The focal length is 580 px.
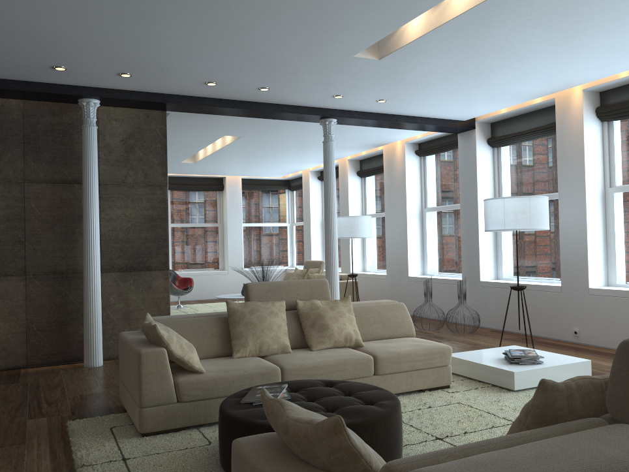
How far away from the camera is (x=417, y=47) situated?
17.0 feet

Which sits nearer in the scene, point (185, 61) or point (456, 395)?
point (456, 395)

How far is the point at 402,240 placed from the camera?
401 inches

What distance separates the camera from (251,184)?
14.8 metres

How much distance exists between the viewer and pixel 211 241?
14.4 meters

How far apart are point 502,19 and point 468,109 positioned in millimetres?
3118

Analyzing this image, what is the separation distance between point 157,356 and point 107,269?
3.10 meters

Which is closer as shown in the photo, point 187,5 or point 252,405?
point 252,405

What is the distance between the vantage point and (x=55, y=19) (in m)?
4.36

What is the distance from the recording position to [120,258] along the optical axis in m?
6.66

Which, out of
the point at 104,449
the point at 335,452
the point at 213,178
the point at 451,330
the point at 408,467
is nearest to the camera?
the point at 408,467

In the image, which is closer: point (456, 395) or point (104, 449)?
point (104, 449)

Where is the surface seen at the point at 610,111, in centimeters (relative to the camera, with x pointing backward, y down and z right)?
(-673, -145, 344)

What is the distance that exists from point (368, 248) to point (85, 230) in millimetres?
6659

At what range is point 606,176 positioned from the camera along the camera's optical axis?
6.91 metres

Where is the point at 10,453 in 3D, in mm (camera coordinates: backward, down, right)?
(-3598, 1352, -1894)

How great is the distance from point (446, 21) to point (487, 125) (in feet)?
13.8

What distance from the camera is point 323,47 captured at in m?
5.11

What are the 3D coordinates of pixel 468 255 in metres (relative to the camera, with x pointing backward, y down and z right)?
(-8.63, 0.29, 2.30)

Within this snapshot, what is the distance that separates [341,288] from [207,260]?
5.01m

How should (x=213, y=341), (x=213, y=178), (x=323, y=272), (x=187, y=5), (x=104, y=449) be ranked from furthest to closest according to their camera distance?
(x=213, y=178), (x=323, y=272), (x=213, y=341), (x=187, y=5), (x=104, y=449)

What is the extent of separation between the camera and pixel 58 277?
6.37m

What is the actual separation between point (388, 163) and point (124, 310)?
5.68 meters
